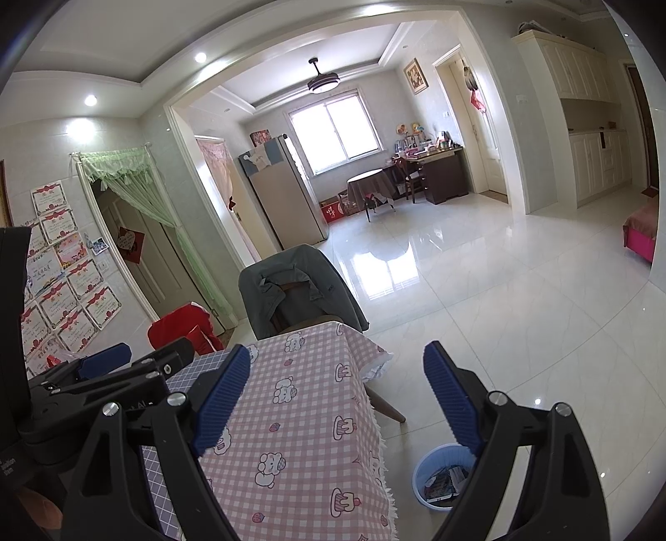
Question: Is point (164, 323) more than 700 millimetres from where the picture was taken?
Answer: yes

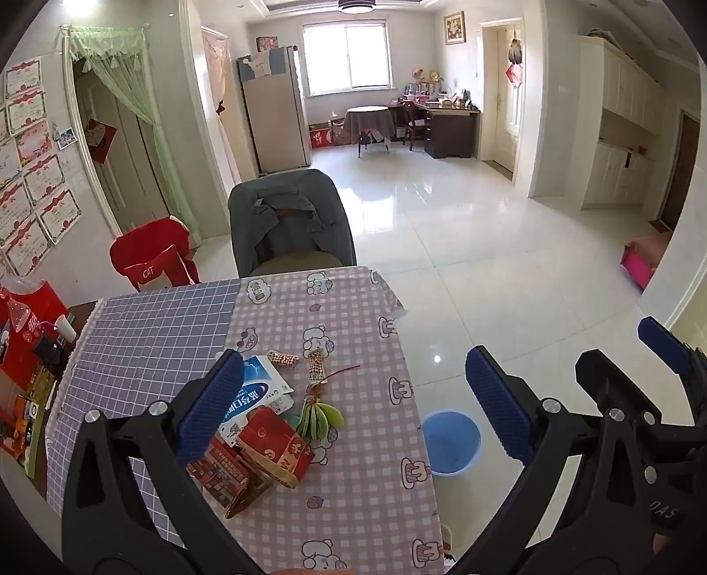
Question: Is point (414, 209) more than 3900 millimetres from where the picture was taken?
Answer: no

